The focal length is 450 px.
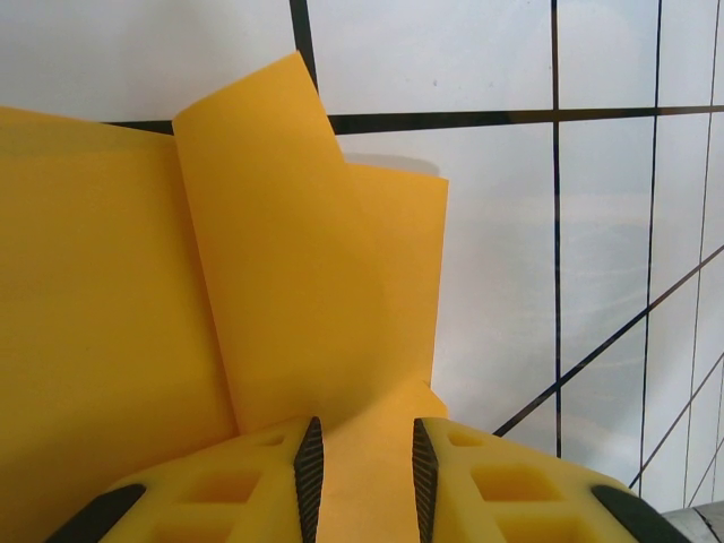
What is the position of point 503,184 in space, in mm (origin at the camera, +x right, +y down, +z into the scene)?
(43, -27, 134)

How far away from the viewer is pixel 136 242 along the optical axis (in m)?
0.070

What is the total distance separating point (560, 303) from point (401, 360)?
0.089m

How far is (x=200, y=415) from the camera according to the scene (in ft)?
0.262

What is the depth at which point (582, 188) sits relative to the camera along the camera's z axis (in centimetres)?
16.9

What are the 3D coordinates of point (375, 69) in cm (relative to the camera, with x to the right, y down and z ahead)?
(0.3, -4.5, 9.7)

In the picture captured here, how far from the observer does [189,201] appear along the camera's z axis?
7.3cm

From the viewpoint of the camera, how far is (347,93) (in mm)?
93

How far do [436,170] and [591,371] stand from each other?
0.438ft

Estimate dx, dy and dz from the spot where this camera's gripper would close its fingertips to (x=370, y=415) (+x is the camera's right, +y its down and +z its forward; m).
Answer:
(0.001, -0.001, 0.010)

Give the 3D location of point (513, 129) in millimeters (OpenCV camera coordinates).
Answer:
(46, -44, 134)

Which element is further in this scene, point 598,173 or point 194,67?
point 598,173

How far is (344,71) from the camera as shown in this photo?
0.092m

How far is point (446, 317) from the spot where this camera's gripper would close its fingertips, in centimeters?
4.3

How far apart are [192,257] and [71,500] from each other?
0.136 feet

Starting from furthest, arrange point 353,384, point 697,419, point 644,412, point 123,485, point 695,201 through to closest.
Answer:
point 697,419 > point 695,201 > point 644,412 > point 353,384 > point 123,485

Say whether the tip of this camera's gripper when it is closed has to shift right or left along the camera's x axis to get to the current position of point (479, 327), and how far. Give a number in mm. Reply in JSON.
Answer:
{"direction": "right", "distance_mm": 34}

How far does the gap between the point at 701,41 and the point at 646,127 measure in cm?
9.1

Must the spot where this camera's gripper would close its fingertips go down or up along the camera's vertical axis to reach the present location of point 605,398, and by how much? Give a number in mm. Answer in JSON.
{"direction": "down", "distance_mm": 24}

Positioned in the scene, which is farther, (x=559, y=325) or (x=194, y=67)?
(x=559, y=325)

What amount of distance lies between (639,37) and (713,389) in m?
0.317

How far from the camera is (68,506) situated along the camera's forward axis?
0.067m

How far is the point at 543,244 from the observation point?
6.06 inches

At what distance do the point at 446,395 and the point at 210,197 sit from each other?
0.087 metres

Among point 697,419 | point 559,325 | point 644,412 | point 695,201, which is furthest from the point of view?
point 697,419

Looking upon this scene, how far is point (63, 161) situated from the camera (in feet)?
0.205

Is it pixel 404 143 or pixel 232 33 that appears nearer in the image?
pixel 232 33
